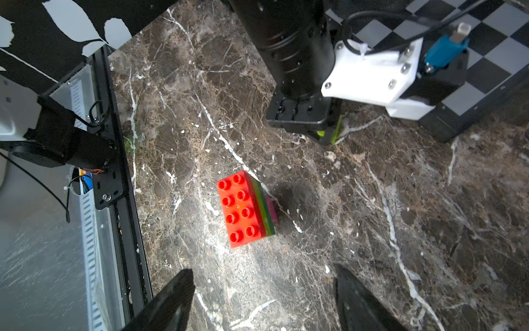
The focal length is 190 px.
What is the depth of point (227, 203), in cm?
18.1
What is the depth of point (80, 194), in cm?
37.8
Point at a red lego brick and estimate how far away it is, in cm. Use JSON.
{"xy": [243, 221], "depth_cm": 17.4}
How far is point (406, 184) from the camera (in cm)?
22.6
